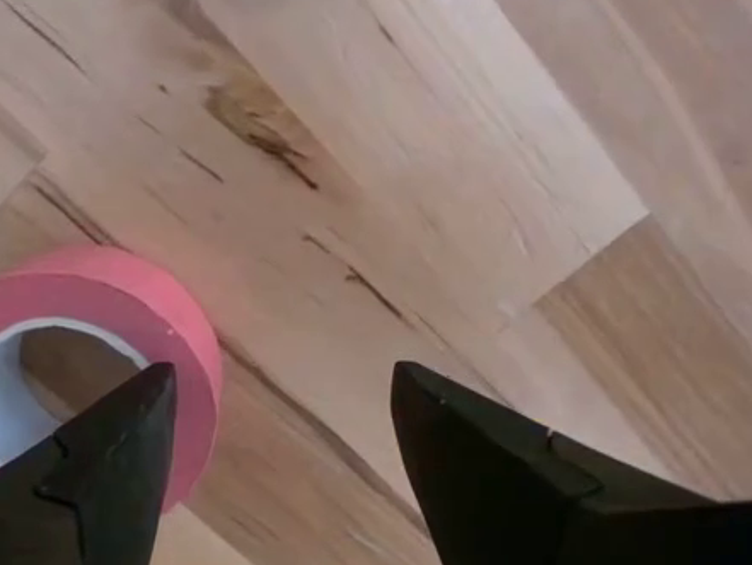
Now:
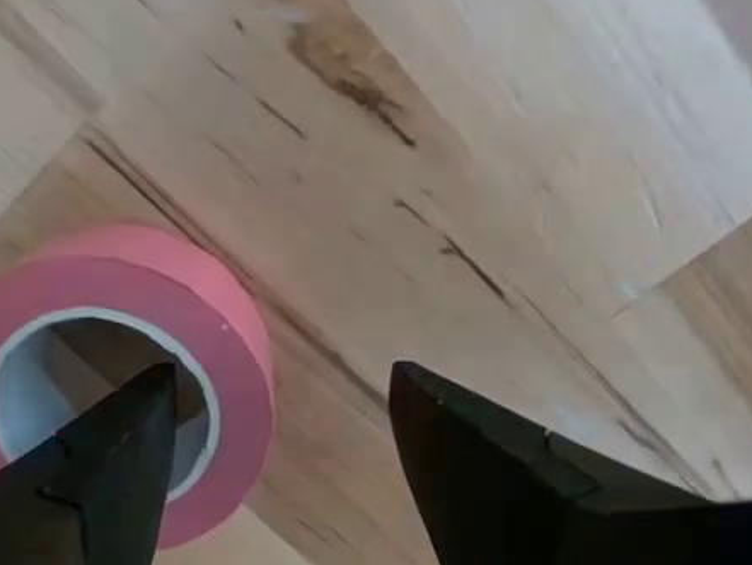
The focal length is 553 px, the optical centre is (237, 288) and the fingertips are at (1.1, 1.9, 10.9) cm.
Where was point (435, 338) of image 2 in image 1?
[344, 354]
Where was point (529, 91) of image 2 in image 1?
[412, 144]
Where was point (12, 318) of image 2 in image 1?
out of view
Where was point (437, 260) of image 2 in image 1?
[342, 286]
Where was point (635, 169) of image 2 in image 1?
[505, 208]
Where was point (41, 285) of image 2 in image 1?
[9, 300]
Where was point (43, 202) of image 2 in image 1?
out of view
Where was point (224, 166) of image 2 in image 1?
[154, 207]
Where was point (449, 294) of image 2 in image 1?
[354, 315]
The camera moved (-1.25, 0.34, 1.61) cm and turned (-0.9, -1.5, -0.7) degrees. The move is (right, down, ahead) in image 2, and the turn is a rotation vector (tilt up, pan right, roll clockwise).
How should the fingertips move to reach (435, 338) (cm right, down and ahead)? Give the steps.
Same point in image 1: (344, 354)
Lens distortion: small
Corrected for the turn = (344, 354) rotated by (0.9, 1.5, 0.7) degrees = (358, 347)
Parallax in x = 358 - 435 = -77 px
Pixels from centre = 358 - 237 = 121 px
Depth = (focal length * move right - pixels from centre * move ahead) / parallax = (553 * (-1.25) - 121 * 1.61) / (-77) = (-691.25 - 194.81) / (-77) = -886.06 / (-77) = 11.5 cm
Right of the camera = (x - centre x) * depth / focal length = (435 - 237) * 11.5 / 553 = 4.1 cm
Down from the camera = (y - centre y) * depth / focal length = (338 - 288) * 11.5 / 553 = 1.0 cm
From the fingertips = (right, down, depth) - fingertips = (4.1, 1.0, 11.5) - (1.1, 1.9, 10.9) = (3.0, -0.9, 0.6) cm
Would closing now pinch that exact spot? maybe
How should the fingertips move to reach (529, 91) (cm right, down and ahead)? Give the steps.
Same point in image 1: (412, 144)
Lens distortion: small
Corrected for the turn = (412, 144) rotated by (0.9, 1.5, 0.7) degrees = (431, 136)
Parallax in x = 431 - 529 = -98 px
Pixels from centre = 431 - 237 = 194 px
Depth = (focal length * move right - pixels from centre * move ahead) / parallax = (553 * (-1.25) - 194 * 1.61) / (-98) = (-691.25 - 312.34) / (-98) = -1003.59 / (-98) = 10.2 cm
Right of the camera = (x - centre x) * depth / focal length = (529 - 237) * 10.2 / 553 = 5.4 cm
Down from the camera = (y - centre y) * depth / focal length = (91 - 288) * 10.2 / 553 = -3.6 cm
From the fingertips = (right, down, depth) - fingertips = (5.4, -3.6, 10.2) - (1.1, 1.9, 10.9) = (4.3, -5.5, -0.7) cm
Would closing now pinch that exact spot? no
